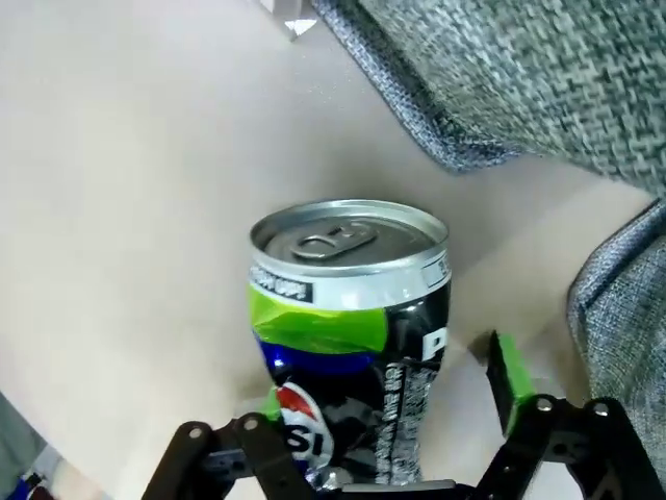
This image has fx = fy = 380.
Give me the range from the camera to pixel <364, 474>. Tell me briefly. Pixel <364, 474> has a depth from the camera of 9.9 centimetres.
Work out how far pixel <367, 133> is from the camera's viewpoint. Tell me briefly. Pixel <367, 133> appears at a camera distance of 11.4 centimetres.
I need the actual distance from pixel <282, 199> to pixel <86, 248>, not the on-screen one. Tell me briefly. The real-world distance between pixel <282, 199> and pixel <86, 248> is approximately 8.8 centimetres.
Camera distance of pixel <282, 199>? Tell me briefly. Relative to the camera, pixel <282, 199> sits at a depth of 12.3 centimetres.
